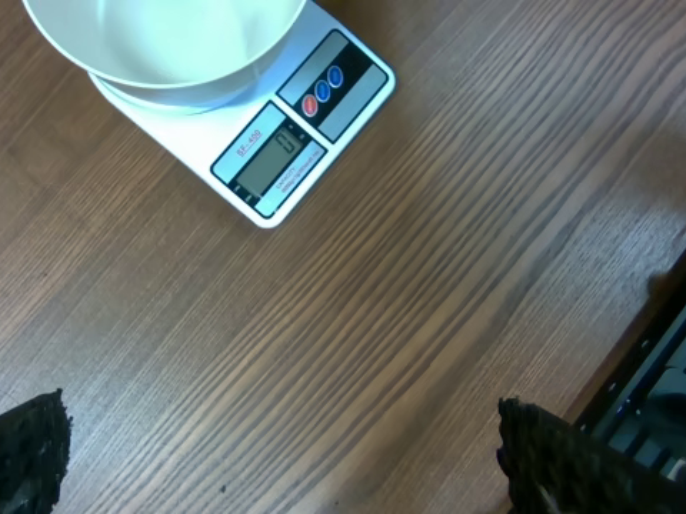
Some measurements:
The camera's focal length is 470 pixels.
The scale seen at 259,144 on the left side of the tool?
yes
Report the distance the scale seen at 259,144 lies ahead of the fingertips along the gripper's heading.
25.7 cm along the approach axis.
